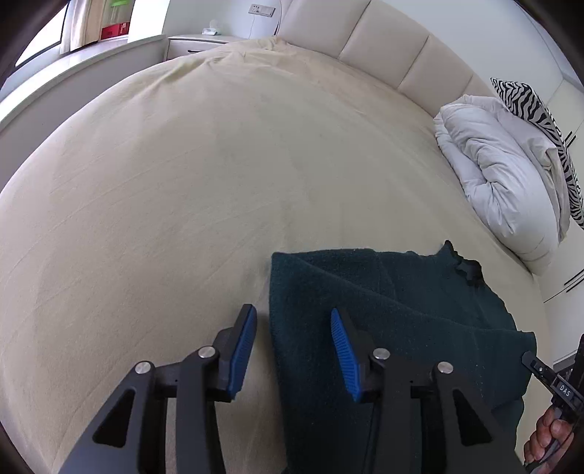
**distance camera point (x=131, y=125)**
15.6 cm

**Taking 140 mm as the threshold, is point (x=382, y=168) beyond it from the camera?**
yes

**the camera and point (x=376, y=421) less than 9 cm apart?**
yes

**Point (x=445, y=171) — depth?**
48.4 cm

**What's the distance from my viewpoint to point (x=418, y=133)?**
60.3 cm

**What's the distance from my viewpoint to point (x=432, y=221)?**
27.3 cm

